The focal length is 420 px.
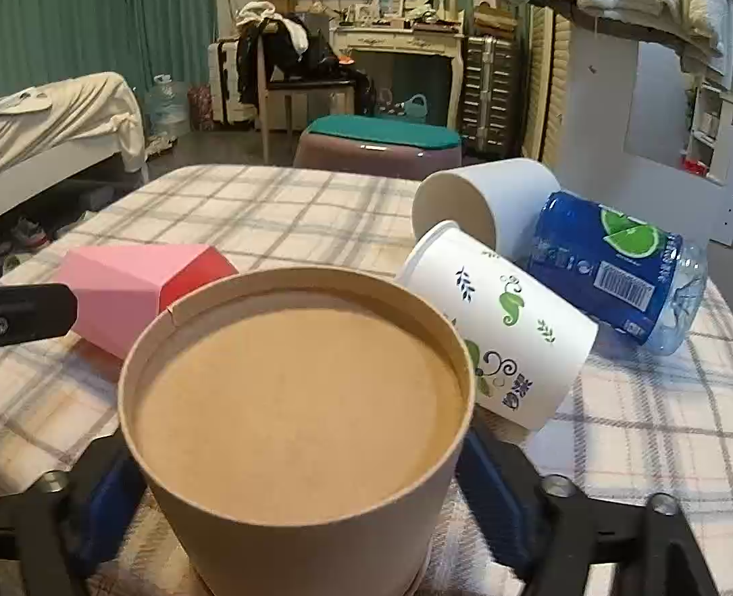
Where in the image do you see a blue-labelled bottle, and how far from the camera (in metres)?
(618,273), 0.200 metres

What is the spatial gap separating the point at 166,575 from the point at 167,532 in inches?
0.70

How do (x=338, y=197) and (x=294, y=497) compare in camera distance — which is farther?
(x=338, y=197)

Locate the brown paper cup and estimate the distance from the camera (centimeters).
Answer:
(297,442), 7.5 centimeters

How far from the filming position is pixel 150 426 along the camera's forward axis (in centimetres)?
7.3

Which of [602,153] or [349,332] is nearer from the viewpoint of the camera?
[349,332]

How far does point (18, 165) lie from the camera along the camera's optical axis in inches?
39.14

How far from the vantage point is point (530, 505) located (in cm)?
7.0

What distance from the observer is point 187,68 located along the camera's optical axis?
9.393ft

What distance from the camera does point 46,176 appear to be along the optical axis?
3.720ft

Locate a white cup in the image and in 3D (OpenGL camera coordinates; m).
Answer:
(483, 202), at (0.068, 0.054, -0.229)

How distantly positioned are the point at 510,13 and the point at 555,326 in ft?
7.638

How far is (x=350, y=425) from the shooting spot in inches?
3.13

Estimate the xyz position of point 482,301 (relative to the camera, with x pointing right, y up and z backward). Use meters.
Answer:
(0.045, -0.001, -0.156)

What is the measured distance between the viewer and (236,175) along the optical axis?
422 mm

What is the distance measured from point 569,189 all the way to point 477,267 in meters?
1.152

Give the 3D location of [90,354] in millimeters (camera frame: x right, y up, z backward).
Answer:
(-151, -33, -193)

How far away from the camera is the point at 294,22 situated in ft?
5.368

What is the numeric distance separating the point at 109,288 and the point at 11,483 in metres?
0.106

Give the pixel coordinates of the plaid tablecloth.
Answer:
[665, 428]

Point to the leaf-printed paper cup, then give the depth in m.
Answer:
(507, 327), 0.152 m

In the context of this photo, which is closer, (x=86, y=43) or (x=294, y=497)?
(x=294, y=497)
